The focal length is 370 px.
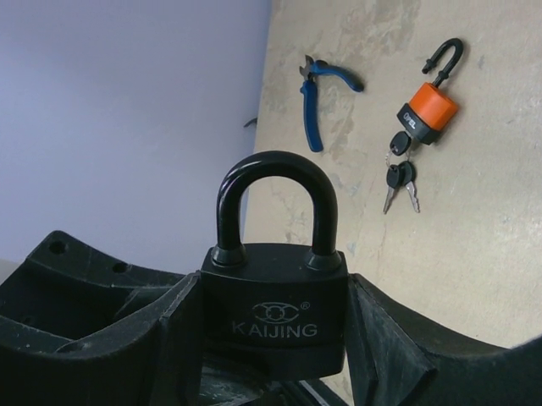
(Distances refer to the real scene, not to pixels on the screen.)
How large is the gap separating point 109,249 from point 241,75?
0.42 meters

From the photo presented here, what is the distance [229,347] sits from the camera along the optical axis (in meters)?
0.13

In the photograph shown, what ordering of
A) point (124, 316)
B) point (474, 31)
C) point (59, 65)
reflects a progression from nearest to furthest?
point (124, 316)
point (474, 31)
point (59, 65)

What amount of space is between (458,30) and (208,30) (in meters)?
0.51

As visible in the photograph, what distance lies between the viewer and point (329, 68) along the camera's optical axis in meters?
0.49

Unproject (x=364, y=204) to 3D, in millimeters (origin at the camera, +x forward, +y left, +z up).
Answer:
(426, -109, -2)

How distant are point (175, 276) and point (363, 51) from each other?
39.0cm

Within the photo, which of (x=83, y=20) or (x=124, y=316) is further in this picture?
(x=83, y=20)

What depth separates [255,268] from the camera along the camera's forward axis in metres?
0.13

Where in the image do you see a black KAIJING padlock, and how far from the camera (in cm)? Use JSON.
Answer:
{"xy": [273, 313], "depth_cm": 12.3}

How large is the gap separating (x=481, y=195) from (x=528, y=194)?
37 millimetres

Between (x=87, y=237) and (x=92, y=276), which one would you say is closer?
(x=92, y=276)

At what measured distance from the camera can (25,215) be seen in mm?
613

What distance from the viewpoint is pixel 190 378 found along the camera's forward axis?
10.8 centimetres

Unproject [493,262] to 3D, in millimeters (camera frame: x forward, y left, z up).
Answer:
(283, -176, -47)

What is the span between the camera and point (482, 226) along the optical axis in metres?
0.29

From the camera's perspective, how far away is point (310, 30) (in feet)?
1.90

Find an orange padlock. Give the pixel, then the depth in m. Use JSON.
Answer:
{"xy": [426, 113], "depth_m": 0.330}

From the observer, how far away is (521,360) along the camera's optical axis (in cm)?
4.1
